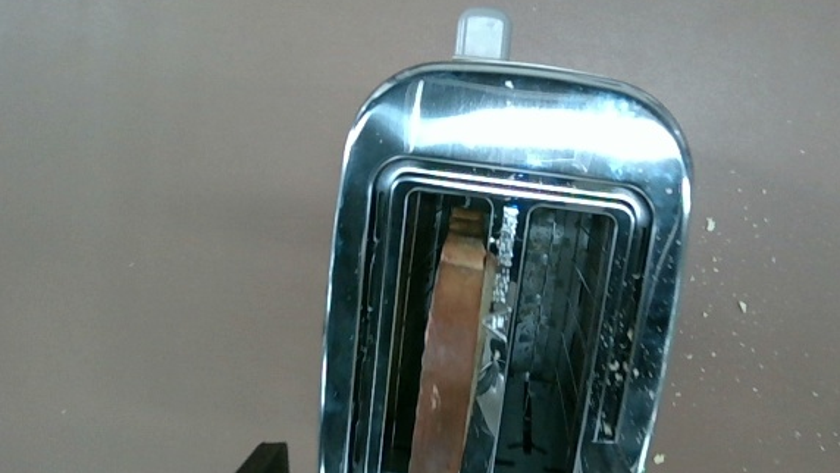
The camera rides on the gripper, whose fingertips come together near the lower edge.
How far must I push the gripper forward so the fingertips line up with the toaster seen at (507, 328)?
8.5 cm
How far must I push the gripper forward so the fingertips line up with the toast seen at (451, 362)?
3.9 cm
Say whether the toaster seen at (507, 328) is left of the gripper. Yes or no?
no
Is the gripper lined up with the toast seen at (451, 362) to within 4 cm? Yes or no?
yes
